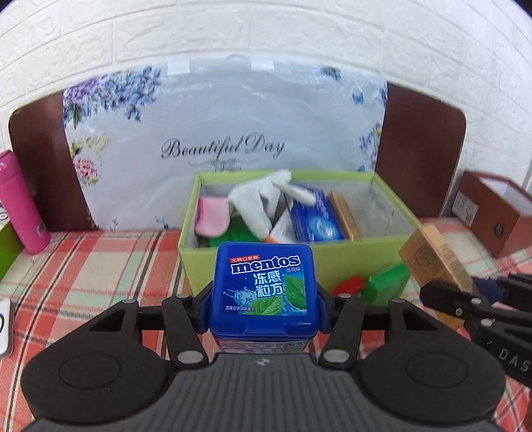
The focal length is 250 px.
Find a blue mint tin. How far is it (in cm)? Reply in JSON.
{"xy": [265, 306], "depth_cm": 10.5}
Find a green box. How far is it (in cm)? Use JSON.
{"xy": [342, 260], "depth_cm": 24.2}
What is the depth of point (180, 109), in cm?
28.4
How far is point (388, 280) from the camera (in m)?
0.230
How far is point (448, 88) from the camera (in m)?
0.306
